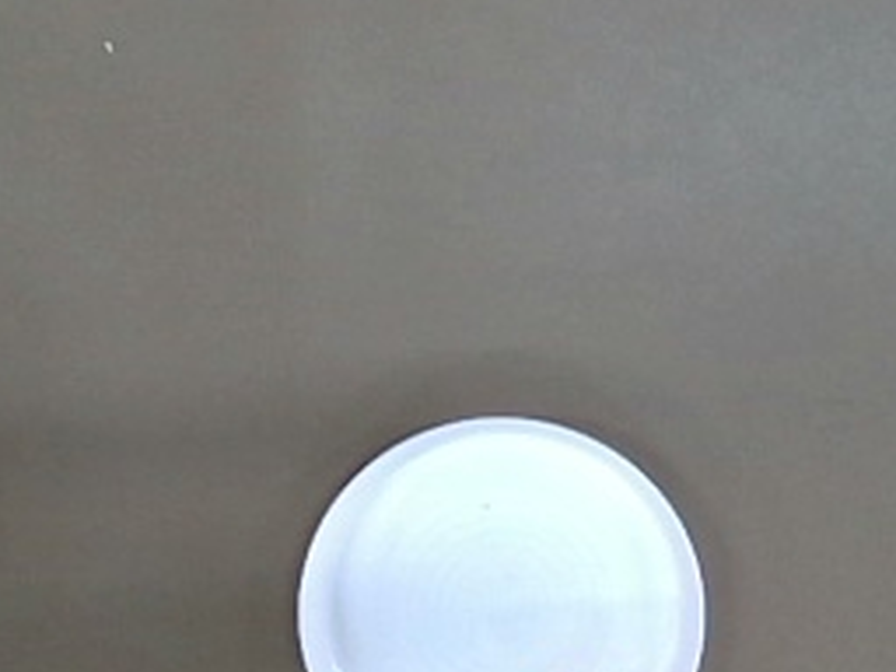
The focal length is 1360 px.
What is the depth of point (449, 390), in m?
0.621
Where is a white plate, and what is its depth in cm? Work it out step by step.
Location: (498, 565)
Endpoints: (299, 614), (701, 614)
Size in the image = 701 - 299 = 402 px
Actual size ~ 18.5 cm
Distance from the camera = focal length * actual size / size in the image = 1360 * 18.5 / 402 = 62.6 cm
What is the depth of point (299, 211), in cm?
61.2
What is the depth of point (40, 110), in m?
0.607
